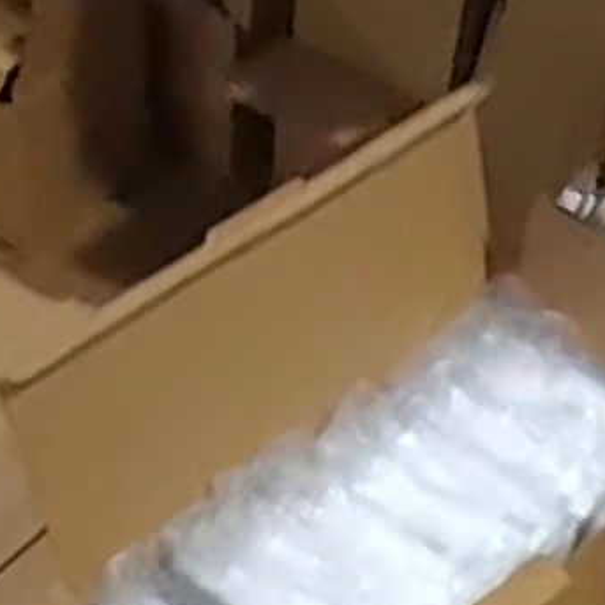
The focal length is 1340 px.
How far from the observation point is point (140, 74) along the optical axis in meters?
0.687

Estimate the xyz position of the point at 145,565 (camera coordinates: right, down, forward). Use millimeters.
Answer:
(-50, 84, 421)

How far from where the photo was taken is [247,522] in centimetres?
44.6

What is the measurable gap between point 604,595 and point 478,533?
11.7cm

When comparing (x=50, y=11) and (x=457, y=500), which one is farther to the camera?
(x=50, y=11)

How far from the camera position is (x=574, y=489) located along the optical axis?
1.516 feet

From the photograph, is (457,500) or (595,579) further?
(595,579)

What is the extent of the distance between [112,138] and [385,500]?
313mm

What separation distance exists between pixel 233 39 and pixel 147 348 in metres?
0.284

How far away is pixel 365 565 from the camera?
437 millimetres

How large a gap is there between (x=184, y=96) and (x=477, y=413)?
0.887ft

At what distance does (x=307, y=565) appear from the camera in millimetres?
437

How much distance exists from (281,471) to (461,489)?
2.46 inches

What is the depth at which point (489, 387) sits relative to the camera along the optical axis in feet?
1.635

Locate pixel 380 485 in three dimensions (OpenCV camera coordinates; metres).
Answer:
(0.027, 0.064, 0.467)

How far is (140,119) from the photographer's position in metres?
0.697

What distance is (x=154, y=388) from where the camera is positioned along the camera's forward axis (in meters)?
0.429

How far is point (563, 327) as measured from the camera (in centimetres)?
51.9

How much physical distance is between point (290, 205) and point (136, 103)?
275mm

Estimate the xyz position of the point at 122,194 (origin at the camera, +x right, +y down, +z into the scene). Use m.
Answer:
(-0.094, -0.056, 0.705)
